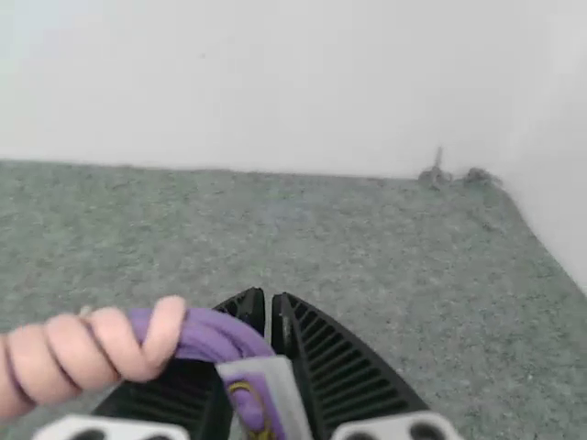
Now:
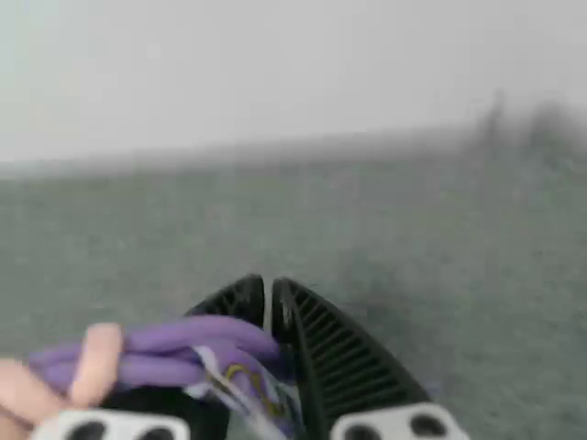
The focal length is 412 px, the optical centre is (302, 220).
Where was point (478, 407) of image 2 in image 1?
[404, 365]
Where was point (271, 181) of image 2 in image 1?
[241, 174]
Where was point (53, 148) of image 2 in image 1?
[43, 121]
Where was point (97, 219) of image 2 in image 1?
[78, 190]
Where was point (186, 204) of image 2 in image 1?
[162, 186]
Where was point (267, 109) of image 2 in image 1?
[244, 108]
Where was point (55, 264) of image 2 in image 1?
[37, 225]
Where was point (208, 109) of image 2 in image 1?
[191, 102]
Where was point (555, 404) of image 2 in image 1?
[467, 368]
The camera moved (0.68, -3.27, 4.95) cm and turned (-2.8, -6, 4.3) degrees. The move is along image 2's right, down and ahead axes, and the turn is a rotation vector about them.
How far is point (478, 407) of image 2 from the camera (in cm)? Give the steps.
Same point in image 1: (404, 365)
Lens distortion: small
Corrected for the turn = (404, 365) rotated by (2.8, 6, -4.3) degrees = (459, 337)
Shift in y = 337 − 407 = -70 px
Pixels from centre = 337 − 220 = 117 px
Depth = (focal length × move down − pixels from centre × move ahead) / shift = (412 × (-3.27) − 117 × 4.95) / (-70) = (-1347.24 − 579.15) / (-70) = -1926.39 / (-70) = 27.5 cm
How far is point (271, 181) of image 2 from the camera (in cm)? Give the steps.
Same point in image 1: (241, 174)
Lens distortion: small
Corrected for the turn = (241, 174) rotated by (2.8, 6, -4.3) degrees = (280, 157)
Shift in y = 157 − 181 = -24 px
Pixels from centre = 157 − 220 = -63 px
Depth = (focal length × move down − pixels from centre × move ahead) / shift = (412 × (-3.27) − (-63) × 4.95) / (-24) = (-1347.24 − (-311.85)) / (-24) = -1035.39 / (-24) = 43.1 cm
